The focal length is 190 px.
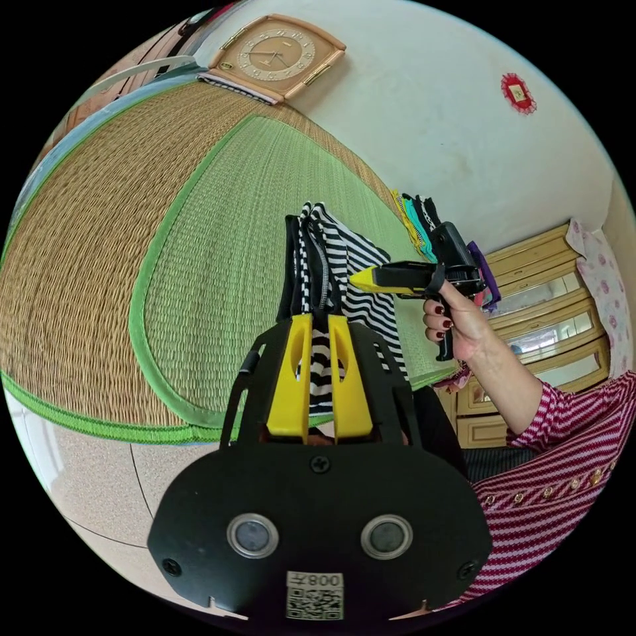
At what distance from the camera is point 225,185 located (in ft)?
0.745

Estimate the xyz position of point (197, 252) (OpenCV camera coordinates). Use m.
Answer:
(-0.147, -0.085, 0.183)

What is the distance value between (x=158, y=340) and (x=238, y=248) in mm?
153

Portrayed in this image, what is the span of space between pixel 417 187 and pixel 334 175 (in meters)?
0.838

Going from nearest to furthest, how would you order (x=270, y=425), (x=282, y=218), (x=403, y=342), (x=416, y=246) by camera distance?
(x=270, y=425)
(x=282, y=218)
(x=403, y=342)
(x=416, y=246)

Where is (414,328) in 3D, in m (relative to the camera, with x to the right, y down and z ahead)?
(0.310, 0.016, 0.575)

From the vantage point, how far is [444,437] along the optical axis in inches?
15.42

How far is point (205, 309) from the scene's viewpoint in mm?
177

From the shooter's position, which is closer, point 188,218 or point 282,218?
point 188,218

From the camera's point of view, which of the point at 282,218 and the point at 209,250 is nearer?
the point at 209,250

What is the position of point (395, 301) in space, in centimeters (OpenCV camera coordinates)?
(22.3, -6.9, 52.8)

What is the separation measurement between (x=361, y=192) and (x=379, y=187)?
14.30 inches

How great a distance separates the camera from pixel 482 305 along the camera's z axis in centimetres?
130.1

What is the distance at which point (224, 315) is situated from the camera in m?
0.191

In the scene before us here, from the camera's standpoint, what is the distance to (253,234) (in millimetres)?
247

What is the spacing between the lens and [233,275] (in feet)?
0.694

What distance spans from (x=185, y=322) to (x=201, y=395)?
0.074 m

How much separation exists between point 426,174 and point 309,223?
1158 mm

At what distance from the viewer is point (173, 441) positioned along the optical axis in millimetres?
118

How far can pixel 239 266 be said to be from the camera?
0.220 metres

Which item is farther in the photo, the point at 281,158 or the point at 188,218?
the point at 281,158

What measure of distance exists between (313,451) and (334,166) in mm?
766

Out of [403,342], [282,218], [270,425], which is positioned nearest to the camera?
[270,425]
